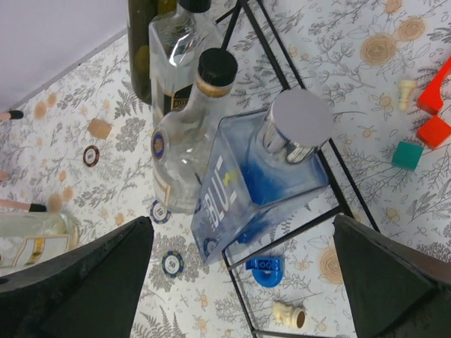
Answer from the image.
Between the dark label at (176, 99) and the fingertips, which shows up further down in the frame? the fingertips
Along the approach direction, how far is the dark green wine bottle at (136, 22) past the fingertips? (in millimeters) 280mm
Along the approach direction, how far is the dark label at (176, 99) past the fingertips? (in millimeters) 203mm
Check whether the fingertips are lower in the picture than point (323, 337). no
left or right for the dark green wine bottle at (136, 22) left
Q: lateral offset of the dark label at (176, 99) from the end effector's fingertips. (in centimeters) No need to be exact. left by 7cm
